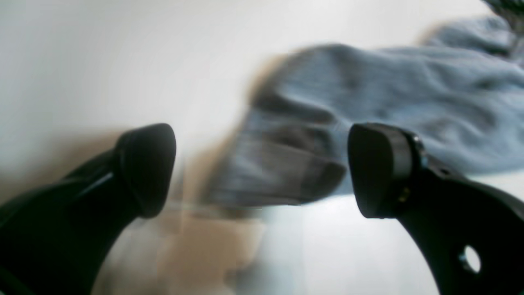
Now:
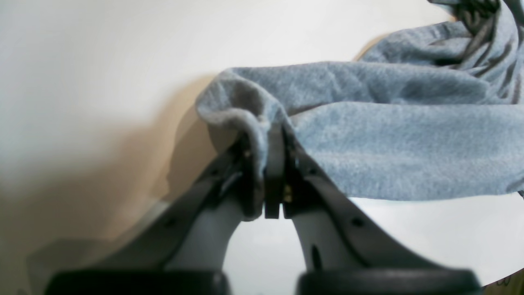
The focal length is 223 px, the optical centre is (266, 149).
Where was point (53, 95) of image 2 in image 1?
[83, 29]
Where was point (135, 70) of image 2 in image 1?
[173, 13]
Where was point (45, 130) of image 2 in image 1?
[72, 65]
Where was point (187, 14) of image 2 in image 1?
out of view
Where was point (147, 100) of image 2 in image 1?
[184, 44]
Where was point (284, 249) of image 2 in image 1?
[327, 223]
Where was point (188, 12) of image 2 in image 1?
out of view
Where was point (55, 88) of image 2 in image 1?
[87, 23]
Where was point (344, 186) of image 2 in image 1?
hidden
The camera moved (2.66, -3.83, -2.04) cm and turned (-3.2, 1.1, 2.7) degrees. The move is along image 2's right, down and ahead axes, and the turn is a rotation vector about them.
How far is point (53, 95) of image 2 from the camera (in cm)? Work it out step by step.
In image 1: (83, 29)
Lens distortion: small
Without the rotation = (83, 29) rotated by (3.2, -1.1, -2.7) degrees = (64, 20)
Shift in y = 20 - 95 = -75 px
Pixels from centre = 20 - 149 = -129 px
Depth = (focal length · move down - pixels from centre · move ahead) / shift = (223 · (-3.83) - (-129) · (-2.04)) / (-75) = (-854.09 - 263.16) / (-75) = -1117.25 / (-75) = 14.9 cm
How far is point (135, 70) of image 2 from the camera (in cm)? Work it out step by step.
In image 1: (173, 13)
Lens distortion: small
Without the rotation = (173, 13) rotated by (3.2, -1.1, -2.7) degrees = (158, -1)
Shift in y = -1 - 70 = -71 px
Pixels from centre = -1 - 149 = -150 px
Depth = (focal length · move down - pixels from centre · move ahead) / shift = (223 · (-3.83) - (-150) · (-2.04)) / (-71) = (-854.09 - 306) / (-71) = -1160.09 / (-71) = 16.3 cm
